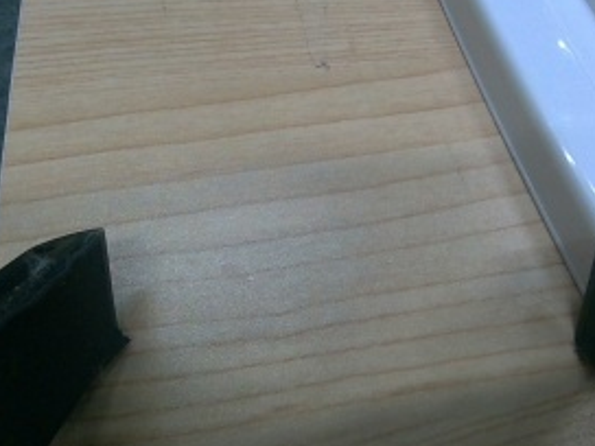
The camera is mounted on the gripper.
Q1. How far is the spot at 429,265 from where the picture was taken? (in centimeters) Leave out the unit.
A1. 10.6

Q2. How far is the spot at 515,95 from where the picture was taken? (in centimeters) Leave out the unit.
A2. 11.9

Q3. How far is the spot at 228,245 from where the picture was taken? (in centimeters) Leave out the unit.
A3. 10.8

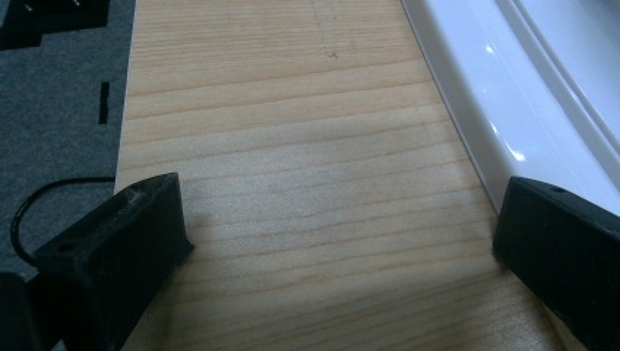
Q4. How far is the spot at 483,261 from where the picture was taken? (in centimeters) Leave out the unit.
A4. 9.8

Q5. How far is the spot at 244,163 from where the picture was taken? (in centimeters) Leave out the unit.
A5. 11.2

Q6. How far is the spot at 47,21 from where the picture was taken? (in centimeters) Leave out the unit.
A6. 98.1

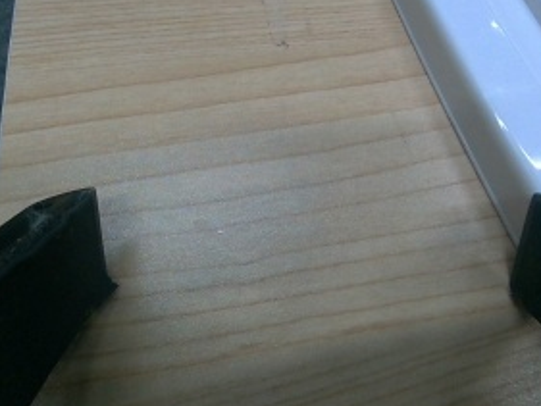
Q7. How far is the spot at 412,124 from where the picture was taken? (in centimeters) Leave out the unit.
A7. 11.8

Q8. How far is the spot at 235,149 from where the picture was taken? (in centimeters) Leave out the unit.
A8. 11.4

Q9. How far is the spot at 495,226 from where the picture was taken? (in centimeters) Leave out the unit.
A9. 10.6

